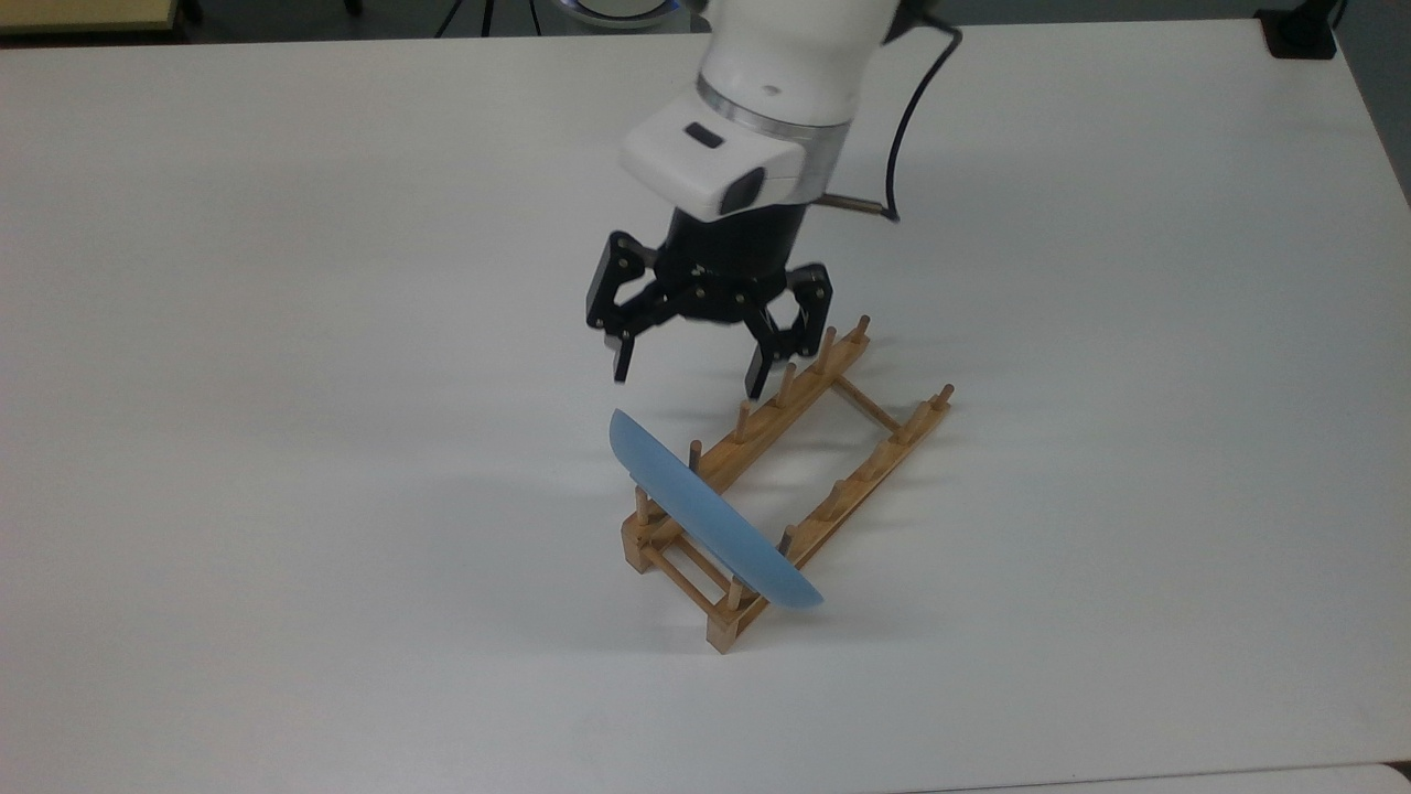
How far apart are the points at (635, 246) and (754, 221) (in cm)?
8.4
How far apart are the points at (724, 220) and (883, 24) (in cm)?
12.9
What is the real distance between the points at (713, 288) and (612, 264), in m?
0.064
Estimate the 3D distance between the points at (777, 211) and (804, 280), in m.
0.076
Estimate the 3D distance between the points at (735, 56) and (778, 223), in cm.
9.6
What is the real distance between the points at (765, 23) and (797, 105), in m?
0.042
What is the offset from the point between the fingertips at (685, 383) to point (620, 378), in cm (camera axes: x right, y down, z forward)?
-4.2, -0.3, -2.1
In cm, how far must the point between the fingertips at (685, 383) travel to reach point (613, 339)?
6.5
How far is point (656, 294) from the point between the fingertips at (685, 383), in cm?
7.1
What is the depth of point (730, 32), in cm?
48.8
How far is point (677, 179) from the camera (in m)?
0.481
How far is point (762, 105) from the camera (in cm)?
49.1
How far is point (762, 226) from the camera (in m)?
0.544
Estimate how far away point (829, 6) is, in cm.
45.6
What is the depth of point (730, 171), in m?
0.480
